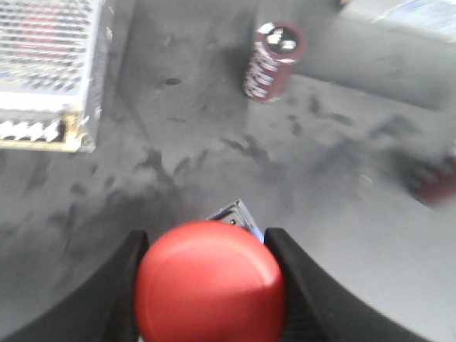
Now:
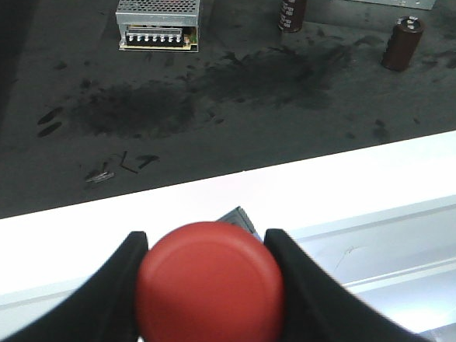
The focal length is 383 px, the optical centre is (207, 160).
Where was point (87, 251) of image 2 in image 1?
out of view
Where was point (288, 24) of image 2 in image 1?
[261, 94]
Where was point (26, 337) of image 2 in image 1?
on the gripper
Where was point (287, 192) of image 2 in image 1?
out of view
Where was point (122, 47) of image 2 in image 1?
out of view
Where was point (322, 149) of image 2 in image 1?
out of view
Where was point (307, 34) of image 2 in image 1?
[292, 108]
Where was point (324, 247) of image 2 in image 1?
out of view
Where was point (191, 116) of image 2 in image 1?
hidden
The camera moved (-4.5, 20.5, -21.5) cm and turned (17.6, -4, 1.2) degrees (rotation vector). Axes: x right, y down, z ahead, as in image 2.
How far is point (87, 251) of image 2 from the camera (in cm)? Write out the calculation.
Match in image 1: out of view, so can't triangulate
Estimated depth ≈ 28.9 cm
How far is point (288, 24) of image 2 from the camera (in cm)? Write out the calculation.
Match in image 1: (261, 94)
Lens distortion: small
Without the rotation = (261, 94) rotated by (-17.6, 4, -1.2) degrees = (288, 211)
Shift in y = 211 - 24 = 187 px
Pixels from centre = 211 - 160 = 51 px
Depth = (focal length · move down - pixels from centre · move ahead) / shift = (383 · 20.5 - 51 · (-21.5)) / 187 = (7851.5 - (-1096.5)) / 187 = 8948 / 187 = 47.9 cm
